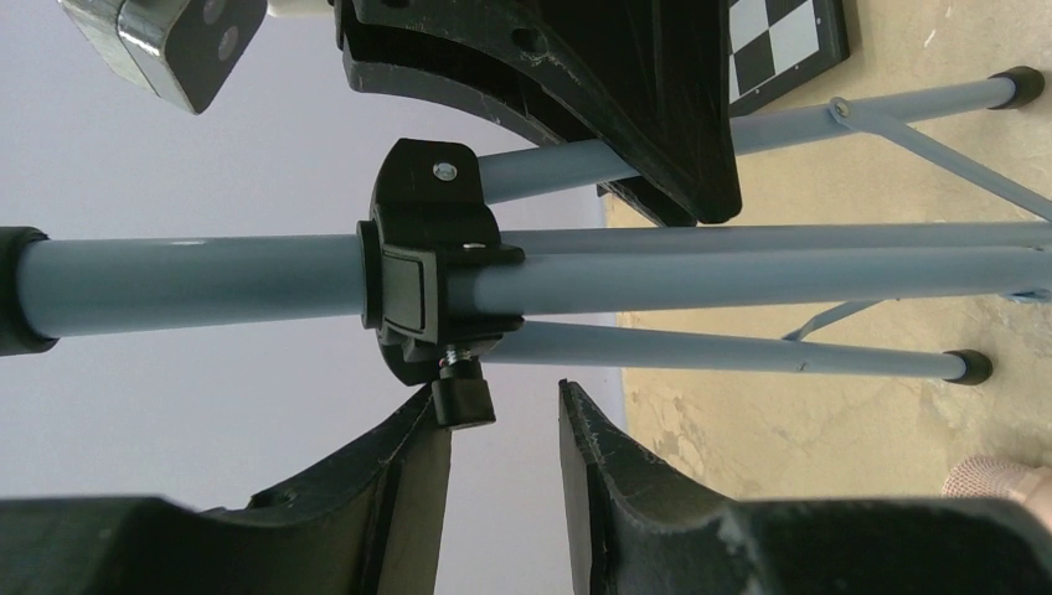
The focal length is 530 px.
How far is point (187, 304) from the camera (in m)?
0.106
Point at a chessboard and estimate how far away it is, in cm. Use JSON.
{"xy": [787, 31], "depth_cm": 36.8}
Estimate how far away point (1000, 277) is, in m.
0.142
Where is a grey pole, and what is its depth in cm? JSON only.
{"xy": [99, 285], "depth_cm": 10.0}
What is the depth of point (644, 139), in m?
0.148
